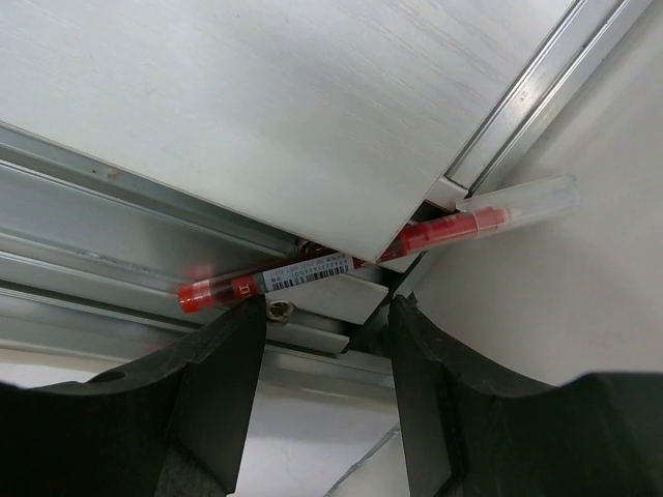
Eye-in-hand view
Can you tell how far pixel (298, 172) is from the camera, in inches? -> 3.9 inches
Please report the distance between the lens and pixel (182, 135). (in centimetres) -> 8.9 centimetres
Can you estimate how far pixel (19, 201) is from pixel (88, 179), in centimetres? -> 1.8 centimetres
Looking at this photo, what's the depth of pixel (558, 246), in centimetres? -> 13.8 centimetres
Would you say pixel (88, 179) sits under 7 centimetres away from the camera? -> No
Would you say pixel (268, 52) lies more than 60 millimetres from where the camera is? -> Yes
